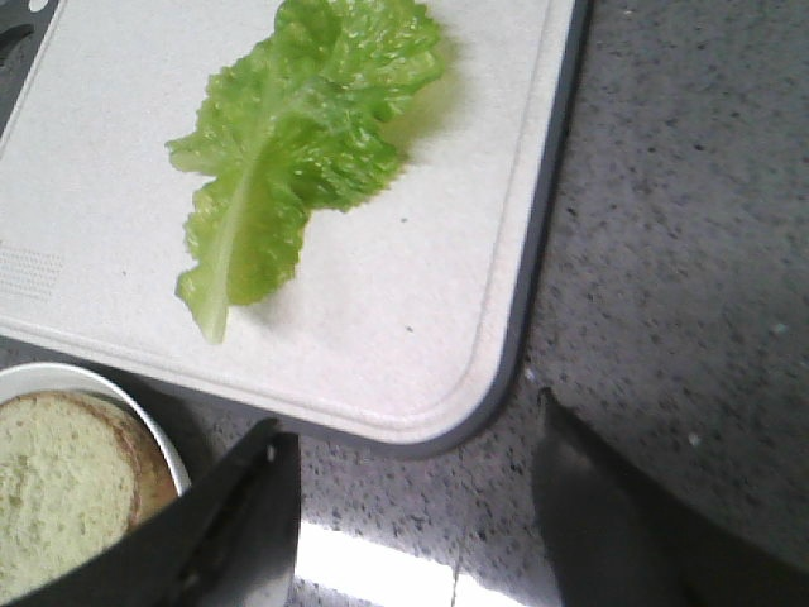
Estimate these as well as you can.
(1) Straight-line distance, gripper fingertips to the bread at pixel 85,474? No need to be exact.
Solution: Looks like 7 in.
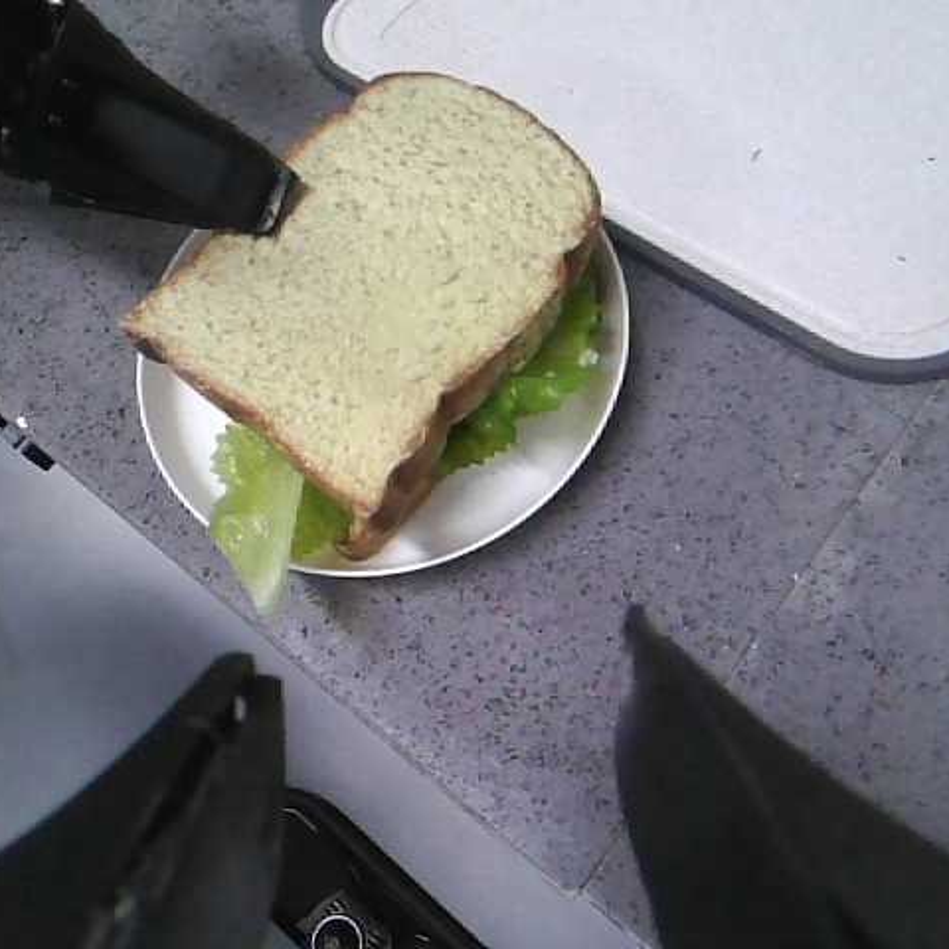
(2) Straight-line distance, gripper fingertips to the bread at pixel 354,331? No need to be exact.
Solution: Looks like 8 in.
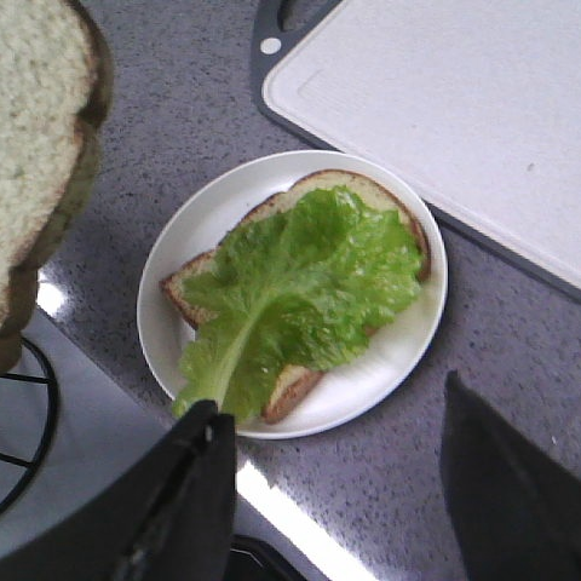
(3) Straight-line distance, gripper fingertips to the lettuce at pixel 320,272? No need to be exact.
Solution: Looks like 8 in.
